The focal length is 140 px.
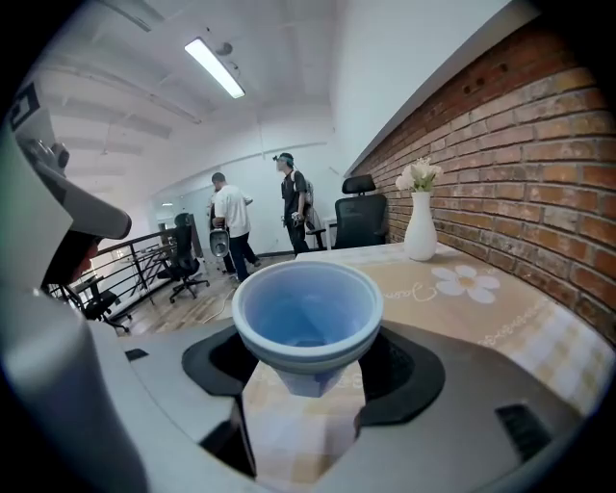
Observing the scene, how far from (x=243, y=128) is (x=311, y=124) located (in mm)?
1413

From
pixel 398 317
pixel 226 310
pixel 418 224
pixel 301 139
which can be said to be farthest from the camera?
pixel 301 139

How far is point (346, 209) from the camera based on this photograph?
142.0 cm

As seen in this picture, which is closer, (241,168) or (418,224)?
(418,224)

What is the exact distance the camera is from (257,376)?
0.145 metres

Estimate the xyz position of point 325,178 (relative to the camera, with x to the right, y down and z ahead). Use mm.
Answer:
(309, -1260, 2614)

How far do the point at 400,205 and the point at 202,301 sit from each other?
98.37 inches

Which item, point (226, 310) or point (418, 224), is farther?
point (226, 310)

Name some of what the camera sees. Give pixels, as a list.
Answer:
- container [305,313]

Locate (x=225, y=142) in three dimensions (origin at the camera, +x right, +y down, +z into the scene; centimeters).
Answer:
(-178.5, -217.2, 247.1)

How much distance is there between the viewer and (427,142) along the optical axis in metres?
0.559

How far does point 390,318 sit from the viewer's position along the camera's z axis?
21.0 cm

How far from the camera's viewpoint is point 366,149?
3.924 ft

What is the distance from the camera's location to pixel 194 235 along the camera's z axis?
3124 millimetres

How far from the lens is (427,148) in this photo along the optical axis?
57.6 cm

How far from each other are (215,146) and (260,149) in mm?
1112

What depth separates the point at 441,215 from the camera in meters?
0.591

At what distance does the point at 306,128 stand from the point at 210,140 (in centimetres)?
214.9
